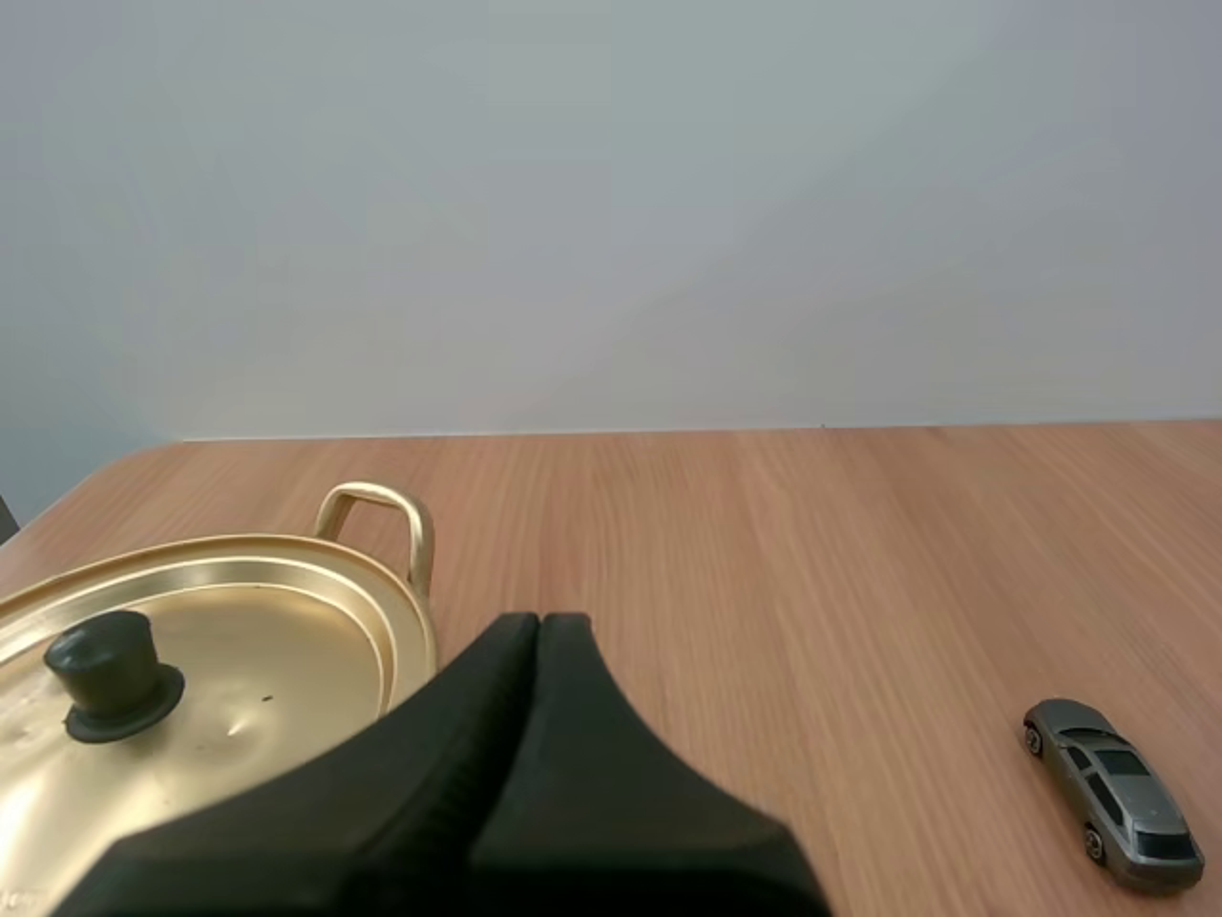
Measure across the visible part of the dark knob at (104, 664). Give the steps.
Actual size ≈ 3.3 cm
Endpoints: (83, 621), (139, 732)
Size in the image = √((139 - 83)² + (732 - 621)²) = 124 px
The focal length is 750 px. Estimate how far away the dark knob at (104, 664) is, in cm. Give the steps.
Depth = focal length × actual size / size in the image = 750 × 3.3 / 124 = 20.0 cm
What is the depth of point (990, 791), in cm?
25.6
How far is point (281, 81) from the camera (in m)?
0.402
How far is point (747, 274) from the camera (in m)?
0.456
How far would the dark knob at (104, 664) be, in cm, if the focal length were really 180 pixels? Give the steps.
Depth = focal length × actual size / size in the image = 180 × 3.3 / 124 = 4.8 cm
